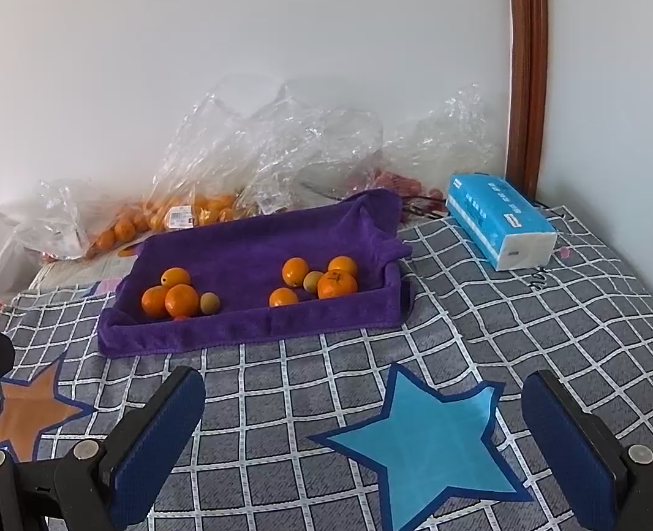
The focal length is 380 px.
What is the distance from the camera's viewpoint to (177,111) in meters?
0.599

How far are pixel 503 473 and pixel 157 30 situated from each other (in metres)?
0.764

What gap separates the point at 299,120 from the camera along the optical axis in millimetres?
485

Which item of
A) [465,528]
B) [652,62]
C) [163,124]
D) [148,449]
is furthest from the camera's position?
[163,124]

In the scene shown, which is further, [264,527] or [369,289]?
[369,289]

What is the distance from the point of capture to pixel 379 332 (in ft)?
1.238

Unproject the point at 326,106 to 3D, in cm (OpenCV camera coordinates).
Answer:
(-0.4, -27.9, 62.6)

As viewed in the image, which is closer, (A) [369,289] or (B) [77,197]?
(A) [369,289]

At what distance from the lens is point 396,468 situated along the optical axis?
252mm

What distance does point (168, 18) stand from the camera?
1.660 ft

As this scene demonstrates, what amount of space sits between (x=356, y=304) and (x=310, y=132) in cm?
25.3

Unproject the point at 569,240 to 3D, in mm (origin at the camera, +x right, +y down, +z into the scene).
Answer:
(356, -38, 472)

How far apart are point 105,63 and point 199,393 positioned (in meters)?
0.691

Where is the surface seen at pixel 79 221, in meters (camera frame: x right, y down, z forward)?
(-0.373, -0.064, 0.476)

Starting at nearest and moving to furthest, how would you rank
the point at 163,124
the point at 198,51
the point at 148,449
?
the point at 148,449 → the point at 198,51 → the point at 163,124

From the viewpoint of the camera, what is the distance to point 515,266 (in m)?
0.422

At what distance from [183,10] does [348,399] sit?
2.094 feet

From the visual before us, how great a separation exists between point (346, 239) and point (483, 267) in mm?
189

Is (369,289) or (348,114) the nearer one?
(369,289)

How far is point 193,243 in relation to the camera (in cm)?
53.1

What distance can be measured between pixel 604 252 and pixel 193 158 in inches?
26.14

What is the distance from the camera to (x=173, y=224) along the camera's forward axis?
1.961ft

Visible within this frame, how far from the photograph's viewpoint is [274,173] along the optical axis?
0.559m
